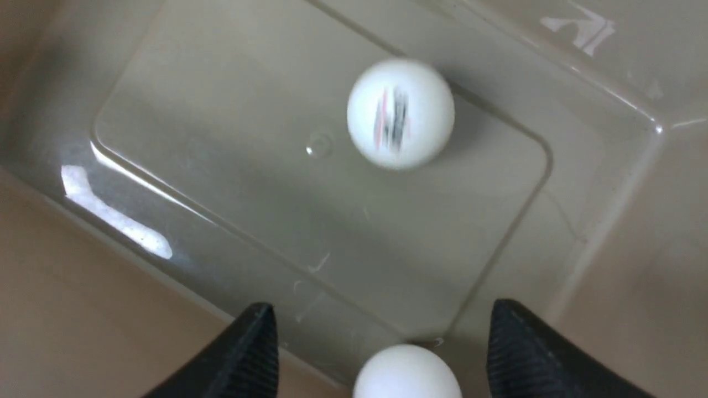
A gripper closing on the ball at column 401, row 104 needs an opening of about 0.037 meters.
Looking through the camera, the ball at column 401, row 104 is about 0.165 meters away.
